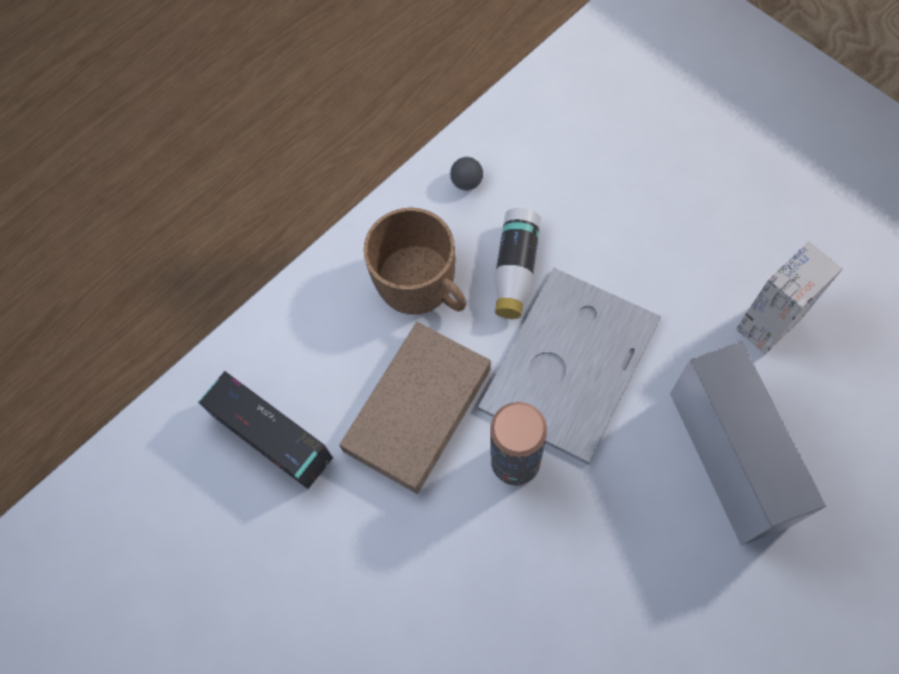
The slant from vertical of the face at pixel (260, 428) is 90 degrees.
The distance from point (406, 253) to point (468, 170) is 12.0 cm.
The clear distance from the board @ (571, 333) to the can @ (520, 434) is 0.6 cm.
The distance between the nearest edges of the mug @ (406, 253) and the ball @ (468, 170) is 7.5 cm.
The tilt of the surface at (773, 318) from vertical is 0 degrees.
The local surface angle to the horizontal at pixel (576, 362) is 0 degrees.
